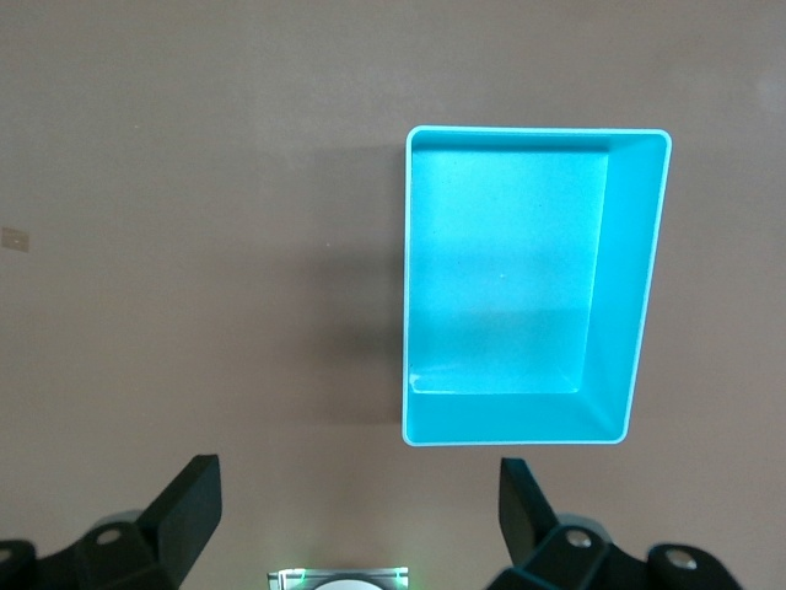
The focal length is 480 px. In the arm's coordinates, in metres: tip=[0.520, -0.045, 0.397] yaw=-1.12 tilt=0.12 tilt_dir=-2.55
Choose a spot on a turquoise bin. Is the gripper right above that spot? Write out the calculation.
Turquoise bin: pixel (533, 224)
Where the gripper would land: (377, 268)
Gap right in the image ≈ 0.181 m
Gap up in the image ≈ 0.049 m
Image right, in the arm's axes = (cos(yaw), sin(yaw)) = (cos(-1.12), sin(-1.12)) = (0.436, -0.900)
Image up, in the arm's axes = (-sin(yaw), cos(yaw)) = (0.900, 0.436)
Move = gap right * image right + gap up * image up = 0.181 * (0.436, -0.900) + 0.049 * (0.900, 0.436) = (0.123, -0.142) m
Goal = tip + move = (0.520, -0.045) + (0.123, -0.142) = (0.643, -0.187) m
Length of the move = sqrt(0.123^2 + (-0.142)^2) = 0.188 m
Lined up (within 0.02 m)? 0.188 >= 0.02, so no
